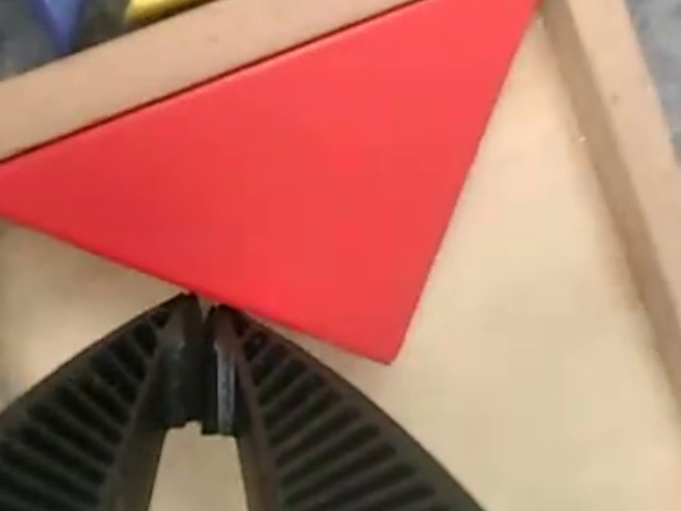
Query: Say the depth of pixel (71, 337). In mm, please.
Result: 117 millimeters
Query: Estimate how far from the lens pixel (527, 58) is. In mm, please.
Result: 137 millimeters
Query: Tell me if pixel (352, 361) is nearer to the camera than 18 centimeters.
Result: yes
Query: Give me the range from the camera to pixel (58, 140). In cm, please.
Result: 10.9 centimeters
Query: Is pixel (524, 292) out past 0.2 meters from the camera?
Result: no
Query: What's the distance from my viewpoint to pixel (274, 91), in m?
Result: 0.116 meters
